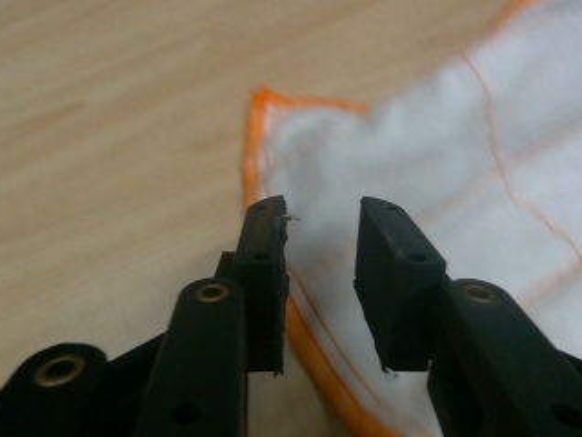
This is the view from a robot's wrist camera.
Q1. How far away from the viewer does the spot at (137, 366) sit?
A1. About 6.5 centimeters.

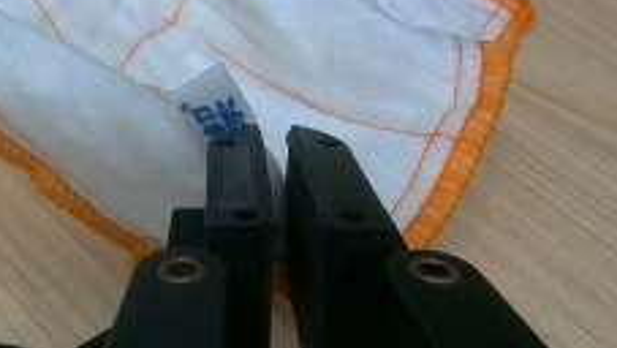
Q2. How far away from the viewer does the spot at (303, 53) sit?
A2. About 14.7 centimeters.

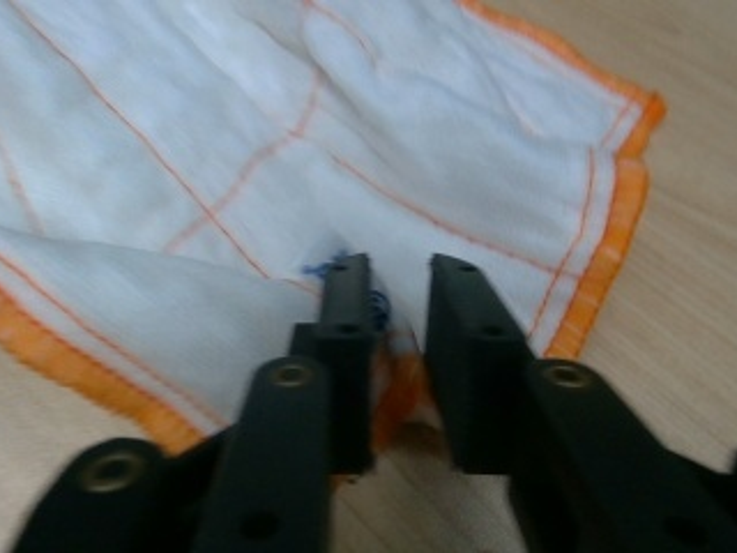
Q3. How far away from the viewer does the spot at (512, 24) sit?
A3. About 18.5 centimeters.

